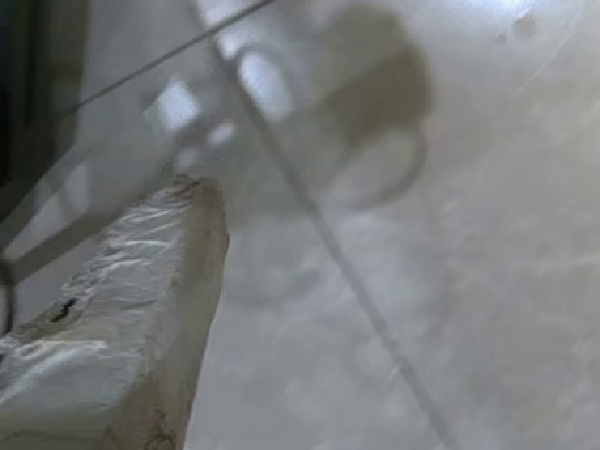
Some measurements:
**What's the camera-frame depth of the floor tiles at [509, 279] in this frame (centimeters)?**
75.3

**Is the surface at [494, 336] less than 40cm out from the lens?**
no

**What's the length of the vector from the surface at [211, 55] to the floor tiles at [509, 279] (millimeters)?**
321

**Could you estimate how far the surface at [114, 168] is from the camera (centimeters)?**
77.4

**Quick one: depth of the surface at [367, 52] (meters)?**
0.712

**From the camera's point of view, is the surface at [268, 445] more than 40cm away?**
yes

